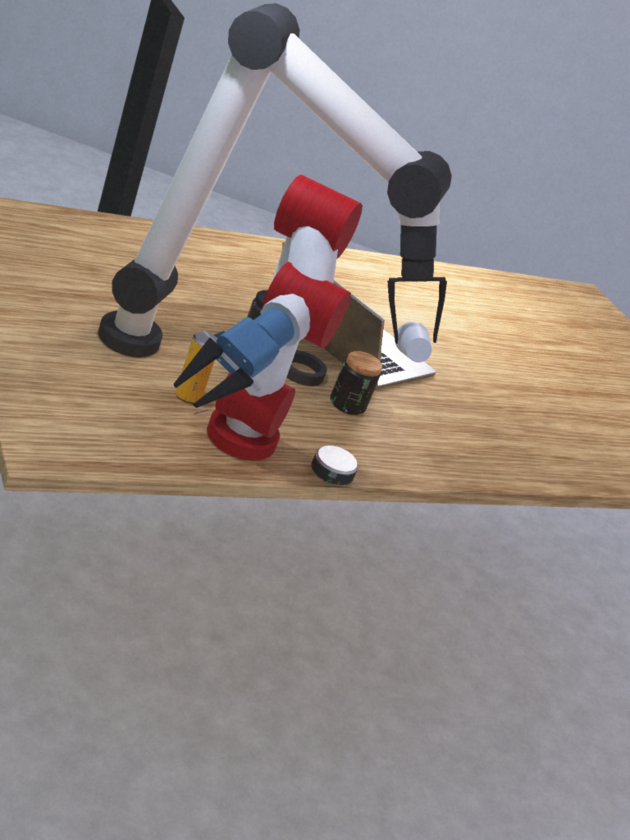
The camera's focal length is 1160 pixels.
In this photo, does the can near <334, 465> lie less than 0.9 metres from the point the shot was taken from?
No.
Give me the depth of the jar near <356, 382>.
2.34 metres.
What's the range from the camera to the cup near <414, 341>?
2.12 metres.
